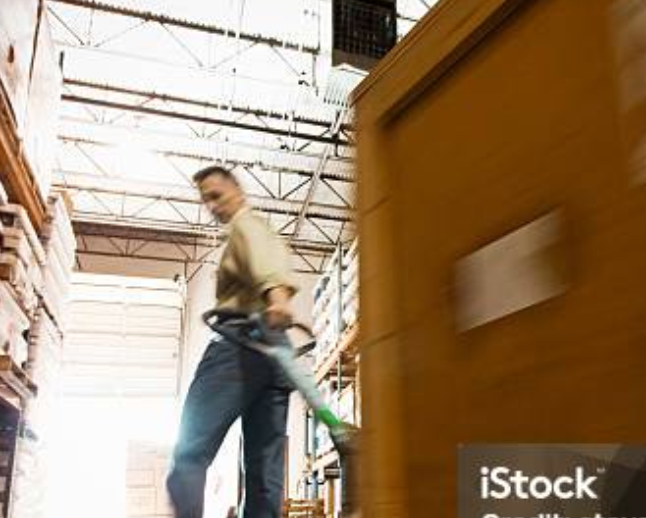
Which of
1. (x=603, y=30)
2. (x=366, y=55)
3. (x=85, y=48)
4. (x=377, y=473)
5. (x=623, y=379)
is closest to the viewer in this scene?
(x=623, y=379)

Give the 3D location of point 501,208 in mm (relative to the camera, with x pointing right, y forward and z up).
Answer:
(275, 961, 73)

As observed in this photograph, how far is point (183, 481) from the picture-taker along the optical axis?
7.87 feet

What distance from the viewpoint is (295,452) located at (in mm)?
13007

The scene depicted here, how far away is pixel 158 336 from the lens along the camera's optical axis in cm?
1338

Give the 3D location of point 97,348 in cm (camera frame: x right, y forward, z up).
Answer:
(-467, 1300, -190)

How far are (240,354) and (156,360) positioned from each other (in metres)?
11.3

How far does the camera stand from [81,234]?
14.6 m

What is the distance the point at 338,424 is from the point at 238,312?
709 mm

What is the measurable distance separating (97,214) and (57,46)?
4.96 meters

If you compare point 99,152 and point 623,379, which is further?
point 99,152

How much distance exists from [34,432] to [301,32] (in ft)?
21.4

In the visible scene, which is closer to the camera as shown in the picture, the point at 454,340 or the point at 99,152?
the point at 454,340

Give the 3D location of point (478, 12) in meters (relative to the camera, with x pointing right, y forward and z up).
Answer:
(0.25, 1.05, 0.39)

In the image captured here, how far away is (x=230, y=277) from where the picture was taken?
2608 millimetres

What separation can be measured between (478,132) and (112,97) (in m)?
11.0

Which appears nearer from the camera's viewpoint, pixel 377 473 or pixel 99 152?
pixel 377 473

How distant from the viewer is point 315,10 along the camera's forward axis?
8.82 meters

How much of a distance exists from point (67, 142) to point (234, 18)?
462 cm

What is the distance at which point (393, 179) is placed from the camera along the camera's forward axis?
1.23 metres

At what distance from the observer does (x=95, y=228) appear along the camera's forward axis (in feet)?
47.5

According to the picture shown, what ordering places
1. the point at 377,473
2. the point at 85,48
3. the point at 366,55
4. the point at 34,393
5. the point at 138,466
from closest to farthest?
the point at 377,473 → the point at 34,393 → the point at 366,55 → the point at 85,48 → the point at 138,466

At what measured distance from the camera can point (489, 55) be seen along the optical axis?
1.05 metres
